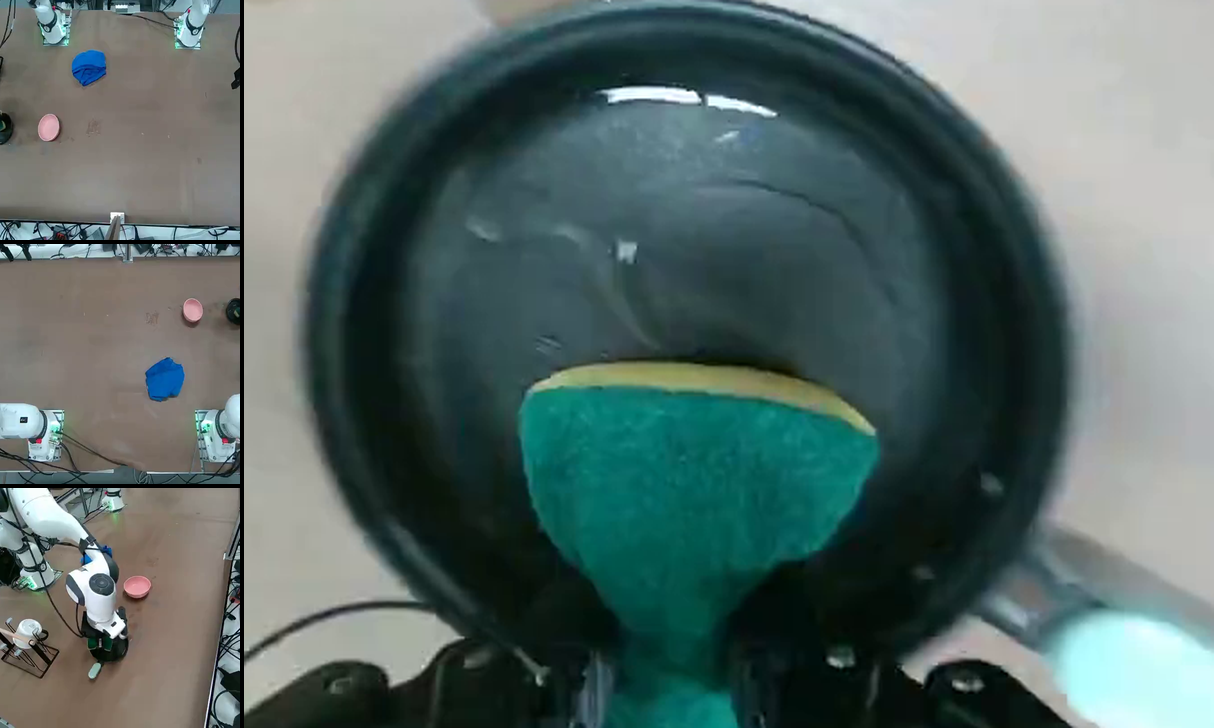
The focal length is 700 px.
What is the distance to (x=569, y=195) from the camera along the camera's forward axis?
6.18 inches

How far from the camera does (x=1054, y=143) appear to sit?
0.480ft

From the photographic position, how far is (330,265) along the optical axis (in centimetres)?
14.7

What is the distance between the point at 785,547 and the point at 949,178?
0.08 metres

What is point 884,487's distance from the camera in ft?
0.58

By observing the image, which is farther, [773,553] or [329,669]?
[773,553]

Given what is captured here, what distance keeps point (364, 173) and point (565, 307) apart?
2.02 inches

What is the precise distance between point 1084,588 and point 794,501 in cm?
7.9

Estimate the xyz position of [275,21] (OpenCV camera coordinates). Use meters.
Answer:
(-0.102, -0.077, 0.153)

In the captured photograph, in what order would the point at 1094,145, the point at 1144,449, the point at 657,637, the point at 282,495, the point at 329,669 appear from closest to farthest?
the point at 329,669 → the point at 657,637 → the point at 1094,145 → the point at 1144,449 → the point at 282,495

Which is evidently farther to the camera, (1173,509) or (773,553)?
(1173,509)

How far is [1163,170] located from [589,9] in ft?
0.40

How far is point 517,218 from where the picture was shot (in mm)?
159

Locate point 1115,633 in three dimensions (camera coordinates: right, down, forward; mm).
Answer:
(82, 57, 146)

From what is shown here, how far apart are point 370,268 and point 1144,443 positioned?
18.6 centimetres

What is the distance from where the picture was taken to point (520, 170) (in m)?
0.15

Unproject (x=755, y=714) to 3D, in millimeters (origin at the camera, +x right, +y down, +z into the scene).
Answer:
(4, 55, 109)

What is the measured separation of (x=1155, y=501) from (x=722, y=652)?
0.12 m

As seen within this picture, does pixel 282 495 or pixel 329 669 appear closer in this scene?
pixel 329 669

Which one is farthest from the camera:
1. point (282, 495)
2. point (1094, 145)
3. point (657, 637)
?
point (282, 495)

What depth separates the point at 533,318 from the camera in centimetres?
16.9

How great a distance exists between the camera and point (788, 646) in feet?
0.35

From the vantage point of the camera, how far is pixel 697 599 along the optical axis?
0.405 feet
